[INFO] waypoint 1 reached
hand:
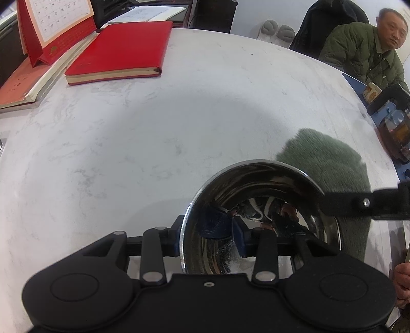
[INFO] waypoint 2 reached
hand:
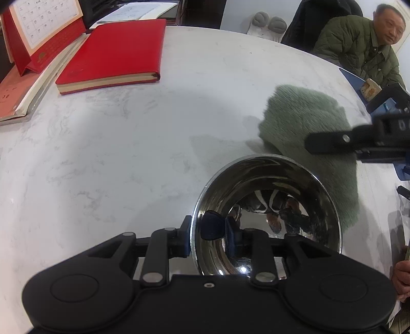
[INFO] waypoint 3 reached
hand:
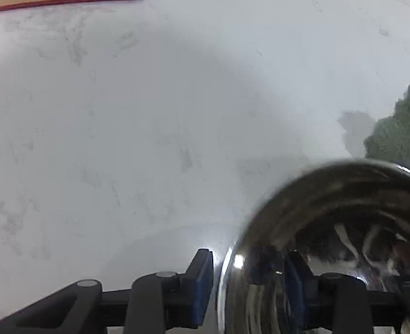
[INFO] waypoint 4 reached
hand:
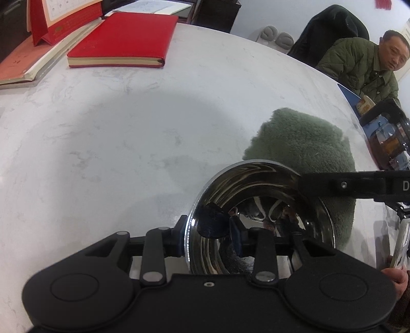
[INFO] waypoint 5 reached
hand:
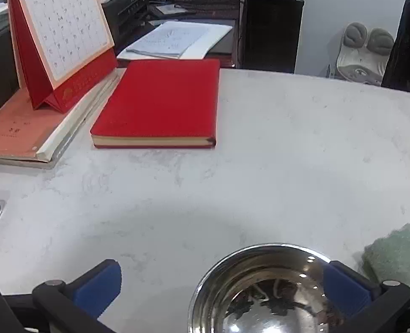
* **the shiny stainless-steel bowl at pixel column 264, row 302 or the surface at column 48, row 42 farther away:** surface at column 48, row 42
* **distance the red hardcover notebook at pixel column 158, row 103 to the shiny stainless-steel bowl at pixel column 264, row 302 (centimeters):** 34.9
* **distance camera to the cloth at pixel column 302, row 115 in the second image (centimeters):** 15.4
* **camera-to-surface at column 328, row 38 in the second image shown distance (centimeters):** 62.5
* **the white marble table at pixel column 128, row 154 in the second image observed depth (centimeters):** 20.2
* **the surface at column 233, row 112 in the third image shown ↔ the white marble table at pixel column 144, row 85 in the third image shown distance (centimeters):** 6.1
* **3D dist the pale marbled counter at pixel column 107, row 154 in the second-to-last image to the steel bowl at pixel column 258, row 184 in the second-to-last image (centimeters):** 15.5
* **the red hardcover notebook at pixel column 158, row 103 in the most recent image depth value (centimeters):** 47.9
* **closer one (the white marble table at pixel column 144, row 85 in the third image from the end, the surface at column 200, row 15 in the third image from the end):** white marble table at pixel column 144, row 85 in the third image from the end
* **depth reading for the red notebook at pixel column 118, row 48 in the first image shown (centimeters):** 26.8
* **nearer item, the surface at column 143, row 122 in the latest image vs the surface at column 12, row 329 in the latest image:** surface at column 12, row 329 in the latest image
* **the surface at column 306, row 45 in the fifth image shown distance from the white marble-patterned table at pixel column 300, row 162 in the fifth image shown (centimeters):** 179.2
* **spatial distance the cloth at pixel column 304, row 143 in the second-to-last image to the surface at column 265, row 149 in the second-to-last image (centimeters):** 3.5
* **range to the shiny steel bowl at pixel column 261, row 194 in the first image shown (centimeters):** 15.0
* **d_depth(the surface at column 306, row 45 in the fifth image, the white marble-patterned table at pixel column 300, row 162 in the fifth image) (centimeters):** 150.8
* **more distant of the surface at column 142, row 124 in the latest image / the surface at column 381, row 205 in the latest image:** surface at column 142, row 124 in the latest image
